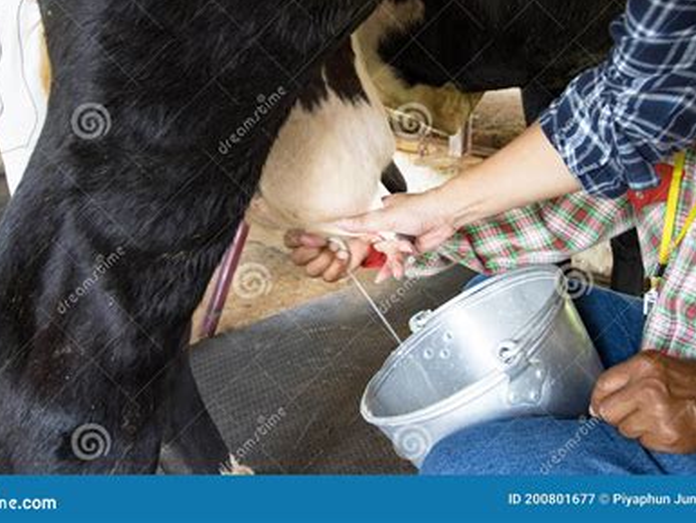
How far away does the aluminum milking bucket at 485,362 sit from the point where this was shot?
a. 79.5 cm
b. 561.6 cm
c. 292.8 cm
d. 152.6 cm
d. 152.6 cm
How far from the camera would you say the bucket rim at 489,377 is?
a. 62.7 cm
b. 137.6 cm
b. 137.6 cm
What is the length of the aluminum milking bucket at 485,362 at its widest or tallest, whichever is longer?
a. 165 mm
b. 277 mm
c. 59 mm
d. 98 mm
b. 277 mm
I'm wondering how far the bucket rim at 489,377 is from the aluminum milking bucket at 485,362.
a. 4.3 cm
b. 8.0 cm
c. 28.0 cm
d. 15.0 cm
d. 15.0 cm
